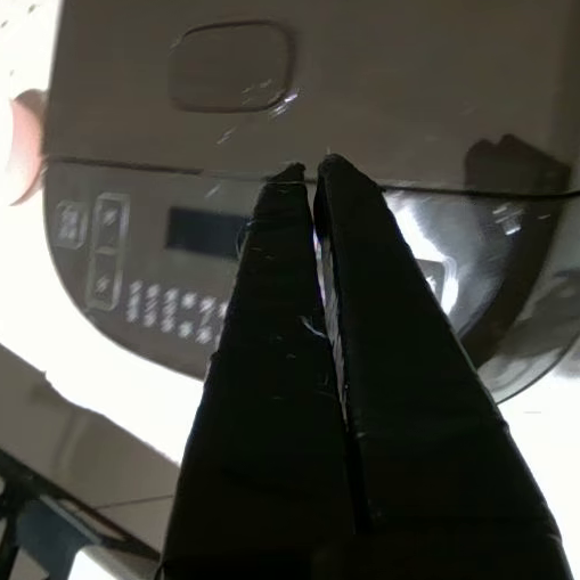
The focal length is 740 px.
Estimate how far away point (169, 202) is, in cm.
28.5
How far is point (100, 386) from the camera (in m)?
0.545
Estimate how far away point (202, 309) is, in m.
0.269
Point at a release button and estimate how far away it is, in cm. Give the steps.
Position in the image: (230, 67)
Edges: (233, 22), (233, 114)
Apparent span = 114 - 22 = 92 px
Real span ≈ 3.5 cm
Distance = focal length * real span / apparent span = 740 * 3.5 / 92 = 28.2 cm
